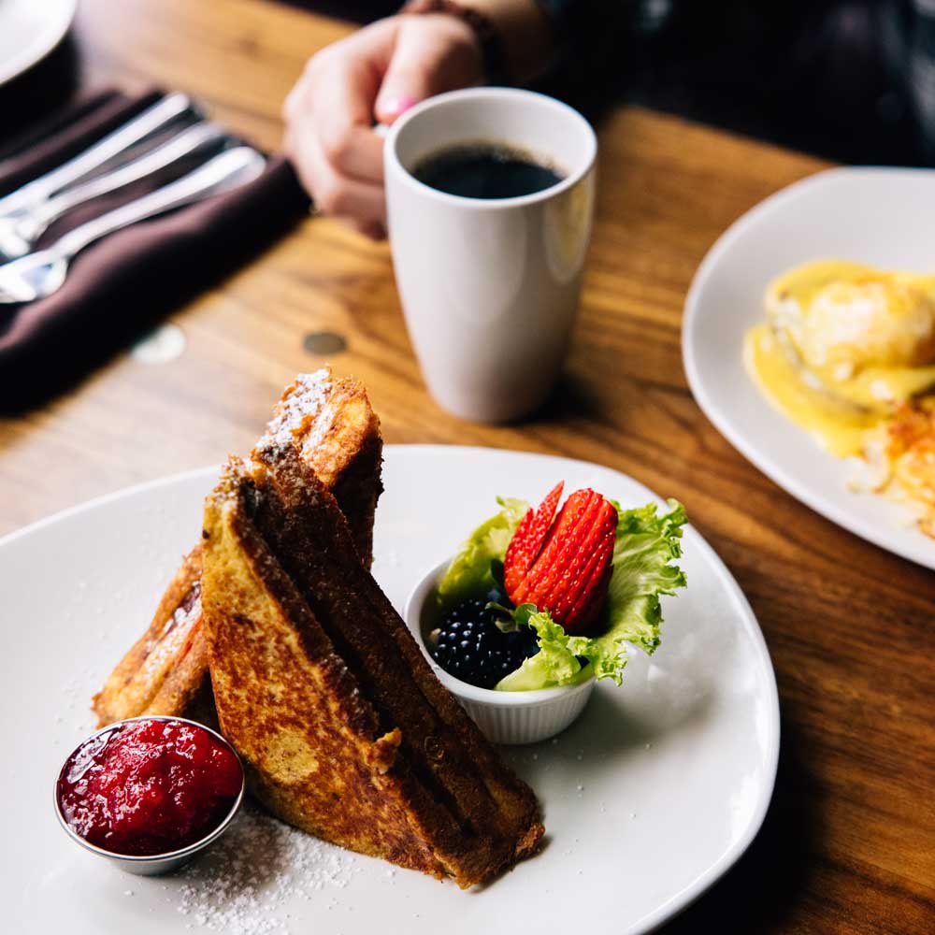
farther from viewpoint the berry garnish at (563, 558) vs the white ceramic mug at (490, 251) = white ceramic mug
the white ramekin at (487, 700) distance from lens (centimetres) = 51.3
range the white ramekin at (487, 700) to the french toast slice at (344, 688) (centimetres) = 5.7
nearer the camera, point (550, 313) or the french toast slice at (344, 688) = french toast slice at (344, 688)
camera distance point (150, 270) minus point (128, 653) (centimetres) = 17.3
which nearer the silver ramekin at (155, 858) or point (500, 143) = silver ramekin at (155, 858)
